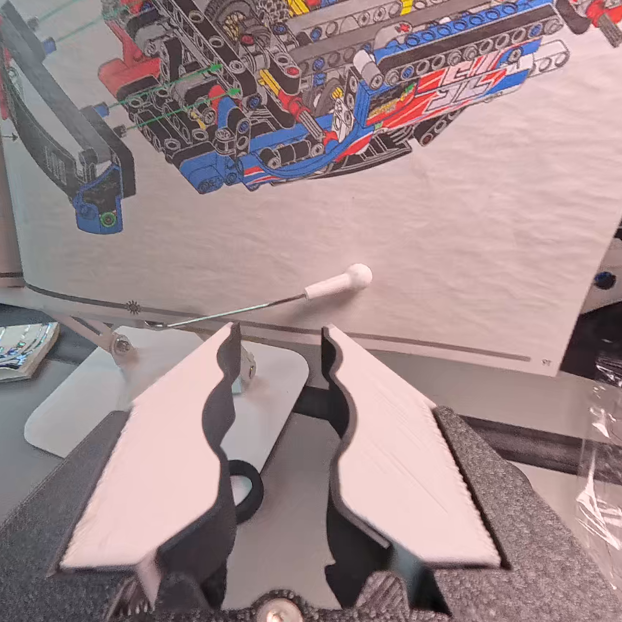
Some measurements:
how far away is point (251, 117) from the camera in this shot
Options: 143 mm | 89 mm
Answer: 143 mm
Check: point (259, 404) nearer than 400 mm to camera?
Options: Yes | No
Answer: Yes
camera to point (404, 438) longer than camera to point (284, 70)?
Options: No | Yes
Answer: No
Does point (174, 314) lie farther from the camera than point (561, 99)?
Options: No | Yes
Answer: Yes
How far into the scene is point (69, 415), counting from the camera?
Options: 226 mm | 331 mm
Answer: 331 mm
